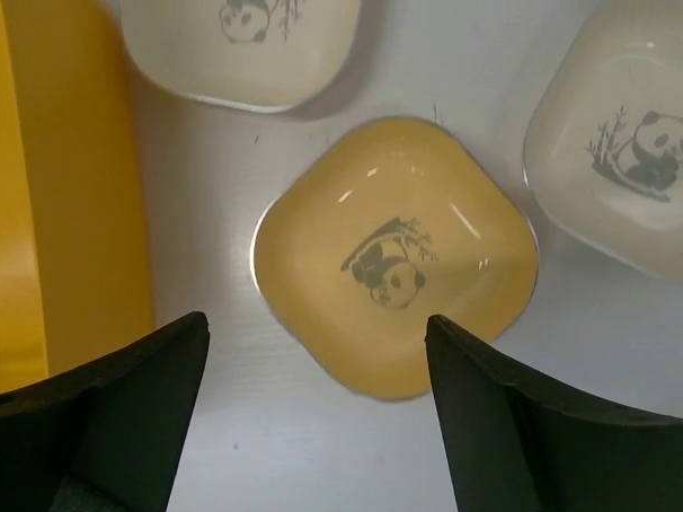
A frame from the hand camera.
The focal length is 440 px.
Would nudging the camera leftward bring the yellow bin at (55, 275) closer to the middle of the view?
yes
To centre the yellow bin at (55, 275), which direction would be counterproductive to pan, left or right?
right
